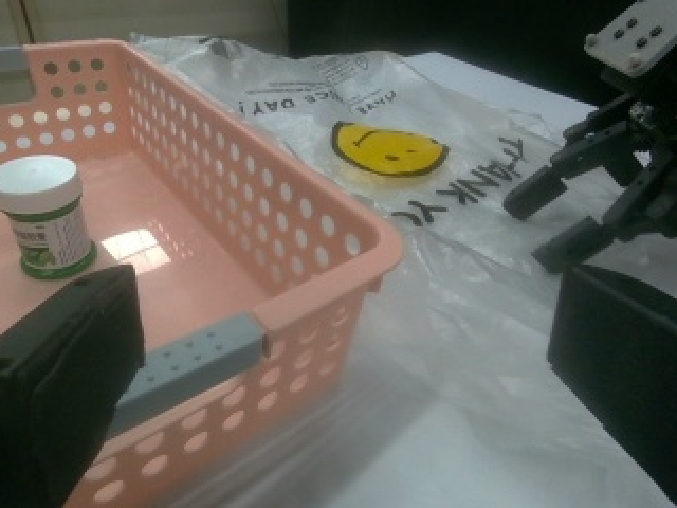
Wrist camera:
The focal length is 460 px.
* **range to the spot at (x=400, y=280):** 11 in
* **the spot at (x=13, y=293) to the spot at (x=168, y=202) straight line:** 4 in
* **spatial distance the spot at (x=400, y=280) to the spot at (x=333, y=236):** 4 in
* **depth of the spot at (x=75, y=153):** 13 in
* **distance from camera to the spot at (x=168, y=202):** 12 in
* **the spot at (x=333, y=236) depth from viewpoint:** 7 in
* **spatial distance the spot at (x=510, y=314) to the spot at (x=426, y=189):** 5 in
